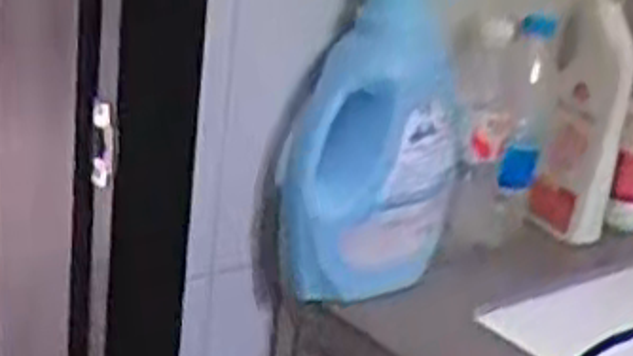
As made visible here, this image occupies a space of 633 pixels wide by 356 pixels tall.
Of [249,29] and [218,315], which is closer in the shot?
[249,29]

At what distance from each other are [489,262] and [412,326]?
109 mm

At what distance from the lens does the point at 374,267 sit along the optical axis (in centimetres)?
105.6

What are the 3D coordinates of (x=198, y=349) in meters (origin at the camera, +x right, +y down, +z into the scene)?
(-0.113, 0.163, 1.093)

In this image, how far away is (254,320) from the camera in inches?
44.71

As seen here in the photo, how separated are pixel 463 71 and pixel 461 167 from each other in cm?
8.9

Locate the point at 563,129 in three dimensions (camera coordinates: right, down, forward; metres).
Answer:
(0.249, -0.048, 1.199)

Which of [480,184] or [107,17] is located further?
[480,184]

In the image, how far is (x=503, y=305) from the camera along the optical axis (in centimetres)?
108.8

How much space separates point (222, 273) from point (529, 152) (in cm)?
33.4

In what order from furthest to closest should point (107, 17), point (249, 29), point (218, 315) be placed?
point (218, 315) > point (249, 29) > point (107, 17)

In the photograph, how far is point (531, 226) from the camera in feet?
3.895

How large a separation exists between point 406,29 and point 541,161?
0.242 m

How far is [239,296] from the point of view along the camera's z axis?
3.619 ft

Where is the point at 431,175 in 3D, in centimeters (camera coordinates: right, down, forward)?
(10.4, -0.2, 106.8)

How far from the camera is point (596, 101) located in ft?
4.006

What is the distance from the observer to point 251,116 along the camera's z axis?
1.038 m

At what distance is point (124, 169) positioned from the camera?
3.223 feet

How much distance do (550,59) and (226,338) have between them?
42.2cm

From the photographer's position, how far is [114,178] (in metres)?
0.973

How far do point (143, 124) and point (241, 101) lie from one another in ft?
0.301

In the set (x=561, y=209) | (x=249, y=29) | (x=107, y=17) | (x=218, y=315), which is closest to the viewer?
(x=107, y=17)

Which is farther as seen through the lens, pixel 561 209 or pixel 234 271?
pixel 561 209
